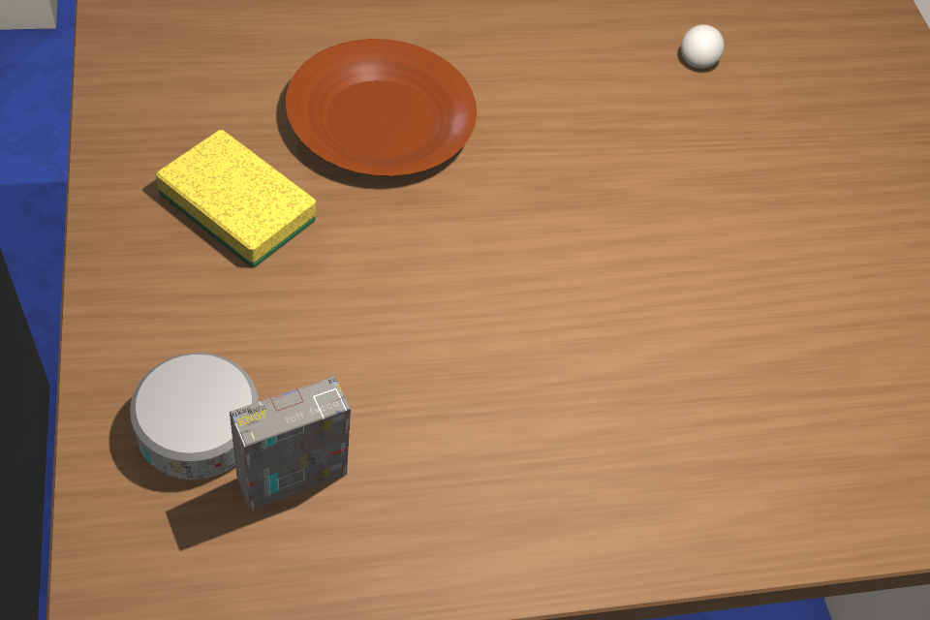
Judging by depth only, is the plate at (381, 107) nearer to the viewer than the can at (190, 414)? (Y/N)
N.
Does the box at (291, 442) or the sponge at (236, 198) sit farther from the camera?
sponge
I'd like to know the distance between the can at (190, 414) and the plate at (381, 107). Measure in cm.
35.5
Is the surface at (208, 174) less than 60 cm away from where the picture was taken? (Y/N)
N.
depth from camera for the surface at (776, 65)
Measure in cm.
108.2
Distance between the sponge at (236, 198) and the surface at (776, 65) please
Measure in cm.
53.9
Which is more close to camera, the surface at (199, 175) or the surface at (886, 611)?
surface at (199, 175)
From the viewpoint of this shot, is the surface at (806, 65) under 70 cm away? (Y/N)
N.
